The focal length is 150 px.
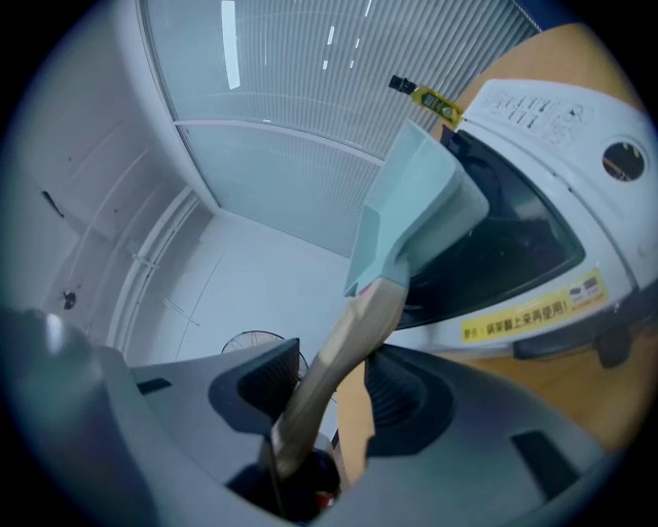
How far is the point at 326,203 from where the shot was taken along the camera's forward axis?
3.420ft

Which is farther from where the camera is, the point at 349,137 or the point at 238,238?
the point at 238,238

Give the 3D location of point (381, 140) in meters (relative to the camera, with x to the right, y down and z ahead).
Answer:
(0.233, -0.534, 0.566)

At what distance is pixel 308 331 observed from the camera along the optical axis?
4.767 feet

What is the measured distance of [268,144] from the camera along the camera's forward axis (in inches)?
29.06

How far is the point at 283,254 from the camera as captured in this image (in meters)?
1.673

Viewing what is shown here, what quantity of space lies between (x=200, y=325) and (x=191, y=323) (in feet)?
0.462

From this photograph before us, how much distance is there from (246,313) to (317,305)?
0.752 meters

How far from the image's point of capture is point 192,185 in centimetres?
132.3

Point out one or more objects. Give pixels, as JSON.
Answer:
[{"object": "handle", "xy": [355, 329]}]

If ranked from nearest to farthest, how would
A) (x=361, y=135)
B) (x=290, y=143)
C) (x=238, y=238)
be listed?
1. (x=361, y=135)
2. (x=290, y=143)
3. (x=238, y=238)

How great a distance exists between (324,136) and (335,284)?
1.291 meters

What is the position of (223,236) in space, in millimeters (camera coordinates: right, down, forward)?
(-1330, -316, 1723)

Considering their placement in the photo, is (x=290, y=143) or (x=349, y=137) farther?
(x=290, y=143)

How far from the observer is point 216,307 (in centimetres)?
145.3

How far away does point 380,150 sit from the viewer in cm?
61.0

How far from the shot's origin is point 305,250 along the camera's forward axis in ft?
5.562

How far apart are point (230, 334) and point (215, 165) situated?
160.5 centimetres
